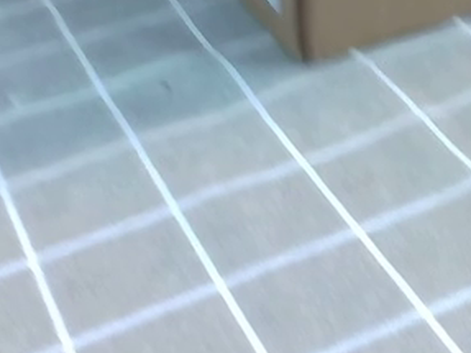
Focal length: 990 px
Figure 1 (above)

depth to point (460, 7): 40 cm
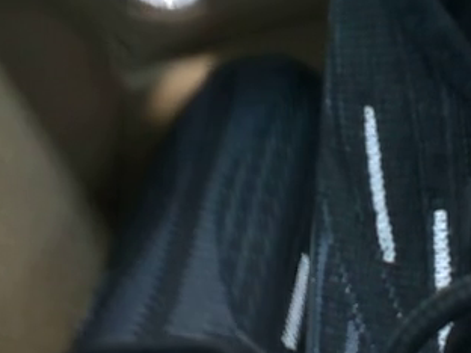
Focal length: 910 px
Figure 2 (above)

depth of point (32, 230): 27 cm
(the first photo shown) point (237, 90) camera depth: 37 cm
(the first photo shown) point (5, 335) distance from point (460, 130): 17 cm
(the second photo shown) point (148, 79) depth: 32 cm
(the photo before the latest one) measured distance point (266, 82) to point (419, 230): 10 cm
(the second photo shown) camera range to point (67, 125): 29 cm
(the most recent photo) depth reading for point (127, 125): 32 cm
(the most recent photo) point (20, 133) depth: 27 cm
